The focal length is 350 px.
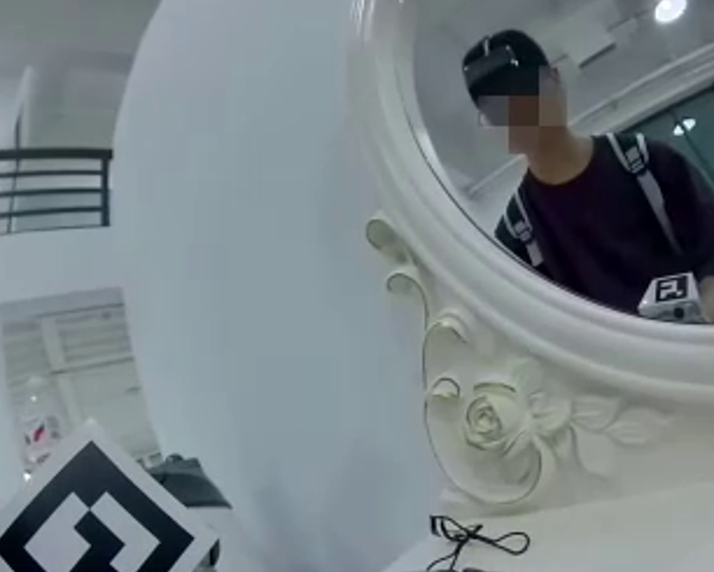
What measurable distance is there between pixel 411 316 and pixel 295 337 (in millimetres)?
248

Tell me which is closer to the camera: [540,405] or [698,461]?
[698,461]

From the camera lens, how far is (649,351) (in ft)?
0.574

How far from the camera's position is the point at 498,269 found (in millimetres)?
269

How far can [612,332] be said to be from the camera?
0.195 m

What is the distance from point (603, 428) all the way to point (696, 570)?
0.435 feet

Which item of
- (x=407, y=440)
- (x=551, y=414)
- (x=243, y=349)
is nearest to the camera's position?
(x=551, y=414)

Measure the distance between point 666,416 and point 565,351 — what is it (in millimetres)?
89

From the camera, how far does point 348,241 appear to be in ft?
1.570

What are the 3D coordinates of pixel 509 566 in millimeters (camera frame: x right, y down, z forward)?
(96, 188, 172)

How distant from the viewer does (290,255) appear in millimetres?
580

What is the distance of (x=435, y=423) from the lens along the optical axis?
32.1 cm

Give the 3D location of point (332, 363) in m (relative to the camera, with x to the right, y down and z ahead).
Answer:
(-0.037, 0.108, 0.510)

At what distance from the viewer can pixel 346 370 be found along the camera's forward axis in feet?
1.595

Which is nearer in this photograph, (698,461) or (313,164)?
(698,461)

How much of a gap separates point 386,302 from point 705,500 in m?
0.372

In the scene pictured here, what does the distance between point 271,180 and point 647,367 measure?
1.930ft

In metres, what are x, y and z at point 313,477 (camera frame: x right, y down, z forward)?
(-0.090, 0.321, 0.564)

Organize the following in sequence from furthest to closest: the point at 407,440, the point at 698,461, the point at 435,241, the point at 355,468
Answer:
the point at 355,468 → the point at 407,440 → the point at 435,241 → the point at 698,461

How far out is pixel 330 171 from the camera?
19.68 inches

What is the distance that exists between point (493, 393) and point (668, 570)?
7.38 inches

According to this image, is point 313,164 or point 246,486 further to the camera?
point 246,486

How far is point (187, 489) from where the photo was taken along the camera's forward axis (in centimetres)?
49.7
